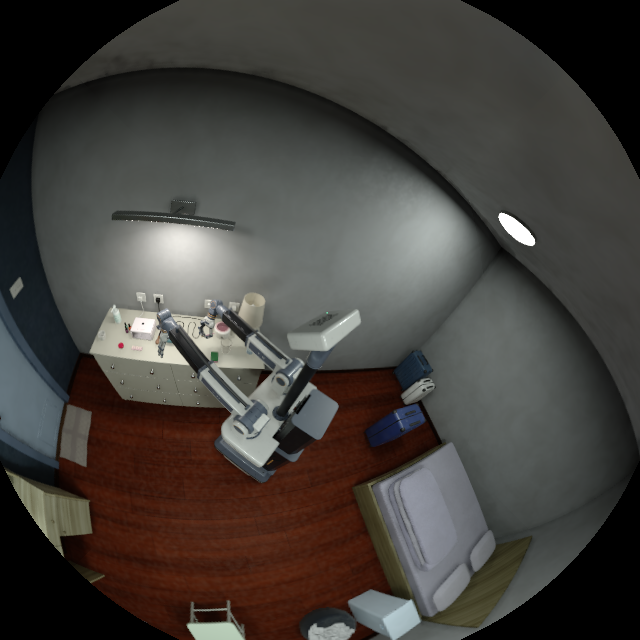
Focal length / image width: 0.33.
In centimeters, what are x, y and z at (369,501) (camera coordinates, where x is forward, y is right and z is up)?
(145.1, 47.5, -174.2)

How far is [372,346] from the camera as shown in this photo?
264.1cm

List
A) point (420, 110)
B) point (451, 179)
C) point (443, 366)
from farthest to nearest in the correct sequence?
point (443, 366) → point (451, 179) → point (420, 110)

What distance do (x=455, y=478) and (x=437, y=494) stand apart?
0.645 metres

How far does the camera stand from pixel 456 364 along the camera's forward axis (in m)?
2.537

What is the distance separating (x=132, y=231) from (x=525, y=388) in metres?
3.973

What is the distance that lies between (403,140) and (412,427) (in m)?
2.484

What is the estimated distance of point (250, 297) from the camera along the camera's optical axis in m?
1.535

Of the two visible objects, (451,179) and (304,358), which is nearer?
(451,179)

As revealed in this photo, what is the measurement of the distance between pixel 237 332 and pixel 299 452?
782mm

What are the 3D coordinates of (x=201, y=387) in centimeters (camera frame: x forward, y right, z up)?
(146.9, -96.6, -55.0)

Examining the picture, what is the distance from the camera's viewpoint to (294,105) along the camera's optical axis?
705 mm

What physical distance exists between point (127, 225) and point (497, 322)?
3763 mm

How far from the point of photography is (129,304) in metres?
1.217

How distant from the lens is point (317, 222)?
1.297 m

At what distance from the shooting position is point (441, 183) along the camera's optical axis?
48.60 inches

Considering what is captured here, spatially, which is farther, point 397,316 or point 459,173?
point 397,316

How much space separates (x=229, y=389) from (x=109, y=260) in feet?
4.401

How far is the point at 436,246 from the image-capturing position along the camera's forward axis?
1.708 metres

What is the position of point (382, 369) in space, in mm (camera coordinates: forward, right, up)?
(3260, 1017, -805)

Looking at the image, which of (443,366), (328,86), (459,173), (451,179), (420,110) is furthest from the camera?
(443,366)

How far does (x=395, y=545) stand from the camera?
1.034 metres
